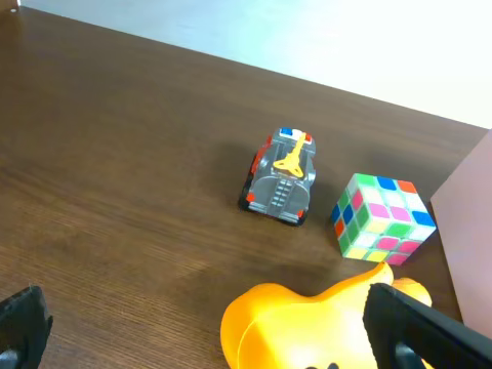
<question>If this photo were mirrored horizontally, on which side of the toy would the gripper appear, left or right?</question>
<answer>Right.</answer>
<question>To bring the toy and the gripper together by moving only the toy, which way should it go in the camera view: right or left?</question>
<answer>Left.</answer>
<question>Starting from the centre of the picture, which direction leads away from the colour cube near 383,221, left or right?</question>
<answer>Left.</answer>
